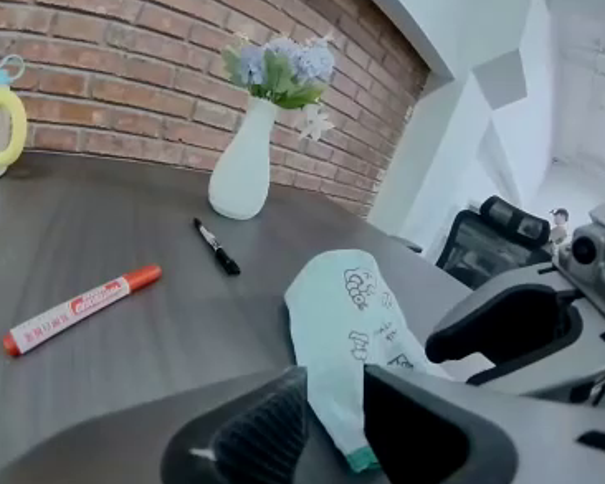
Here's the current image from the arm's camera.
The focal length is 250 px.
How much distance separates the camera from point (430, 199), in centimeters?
106.1 centimeters
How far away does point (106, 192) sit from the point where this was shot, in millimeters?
358 millimeters
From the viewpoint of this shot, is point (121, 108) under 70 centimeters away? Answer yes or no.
yes
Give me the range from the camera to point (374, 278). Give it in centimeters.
23.5 centimeters
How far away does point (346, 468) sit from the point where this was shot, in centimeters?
12.5 centimeters
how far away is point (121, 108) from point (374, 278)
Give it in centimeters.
63.3 centimeters
